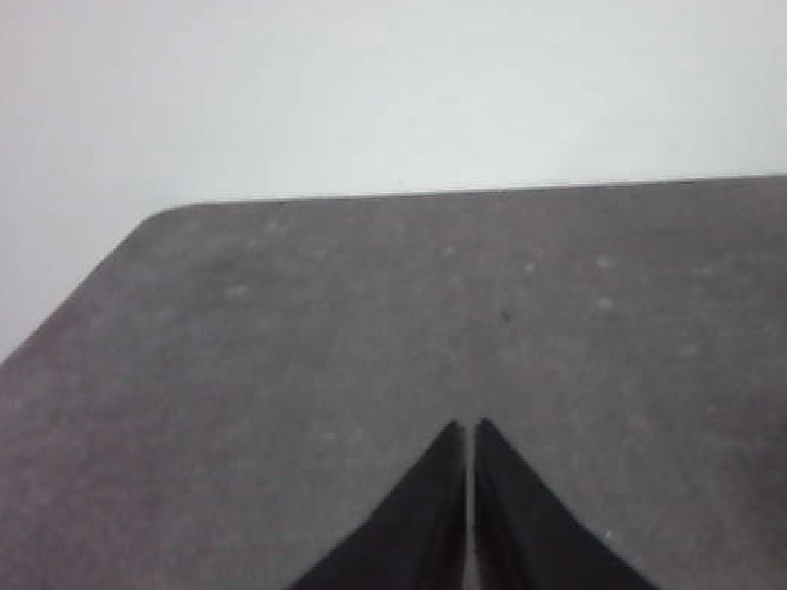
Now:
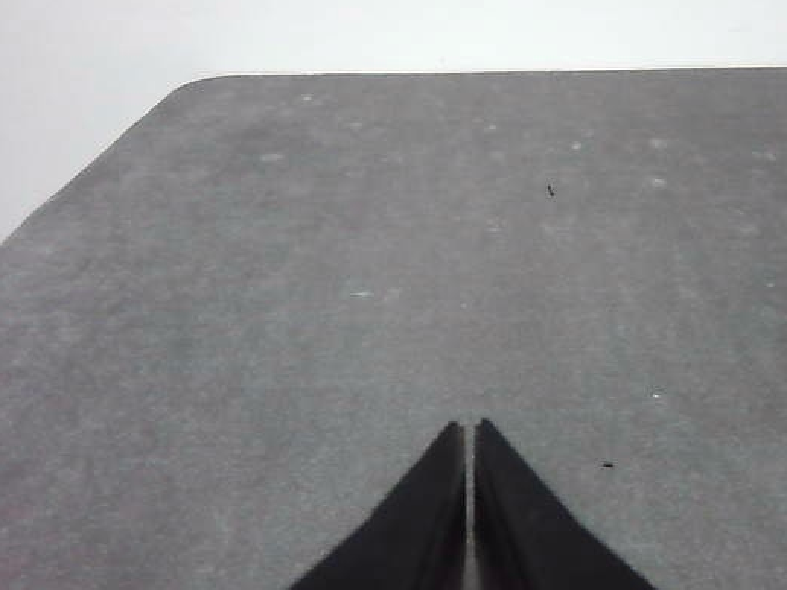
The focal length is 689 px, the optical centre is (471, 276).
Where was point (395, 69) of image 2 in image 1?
[356, 192]
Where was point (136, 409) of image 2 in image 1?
[106, 577]
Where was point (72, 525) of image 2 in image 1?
out of view
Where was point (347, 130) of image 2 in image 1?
[311, 258]
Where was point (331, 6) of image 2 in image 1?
[294, 139]
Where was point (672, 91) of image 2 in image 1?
[616, 207]
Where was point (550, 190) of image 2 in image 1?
[505, 316]
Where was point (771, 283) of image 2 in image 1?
[712, 407]
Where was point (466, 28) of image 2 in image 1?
[422, 154]
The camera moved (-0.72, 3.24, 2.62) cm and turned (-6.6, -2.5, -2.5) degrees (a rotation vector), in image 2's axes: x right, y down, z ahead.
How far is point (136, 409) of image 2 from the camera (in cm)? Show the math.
In image 1: (106, 577)
Lens distortion: small
Corrected for the turn = (106, 577) rotated by (6.6, 2.5, 2.5) degrees = (147, 467)
Shift in y = 467 − 409 = 58 px
Pixels from centre = 467 − 276 = 191 px
Depth = (focal length × move down − pixels from centre × move ahead) ÷ shift = (689 × 3.24 − 191 × 2.62) ÷ 58 = (2232.36 − 500.42) ÷ 58 = 1731.94 ÷ 58 = 29.9 cm
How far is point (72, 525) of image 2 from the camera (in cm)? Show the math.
In image 1: out of view, so can't triangulate
Estimated depth ≈ 25.0 cm
